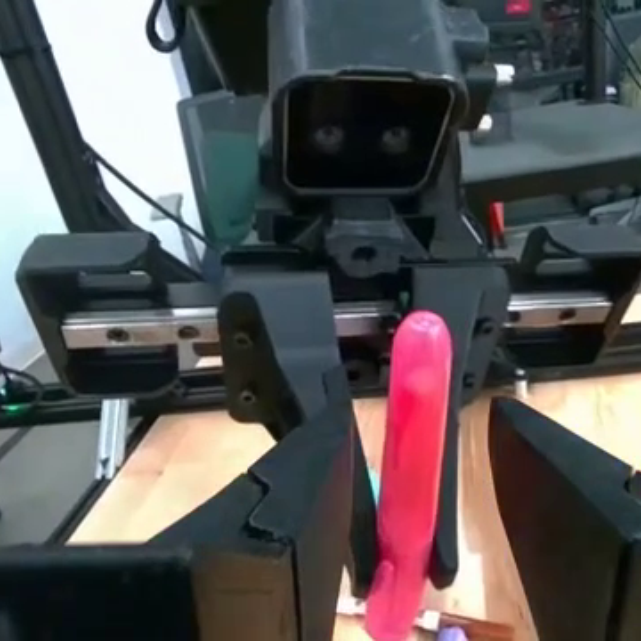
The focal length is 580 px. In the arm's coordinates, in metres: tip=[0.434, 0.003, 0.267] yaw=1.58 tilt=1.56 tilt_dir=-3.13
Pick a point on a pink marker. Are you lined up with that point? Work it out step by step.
Pink marker: at (415, 419)
Going straight down, the gripper lands at: (449, 541)
Error right in the picture ≈ -0.002 m
Error up in the picture ≈ -0.012 m (measured parallel to the ground, though from here the point appears above the landing spot)
Picture right, in the arm's axes = (cos(yaw), sin(yaw)) = (cos(1.58), sin(1.58)) = (-0.009, 1.000)
Picture up, in the arm's axes = (-sin(yaw), cos(yaw)) = (-1.000, -0.009)
Move = error right × picture right + error up × picture up = -0.002 × (-0.009, 1.000) + (-0.012) × (-1.000, -0.009) = (0.012, -0.002) m
New position = tip + move = (0.434, 0.003) + (0.012, -0.002) = (0.446, 0.001) m
Distance to move = √(0.012² + (-0.002)²) = 0.012 m
Lined up (within 0.02 m)? 0.012 < 0.02, so yes
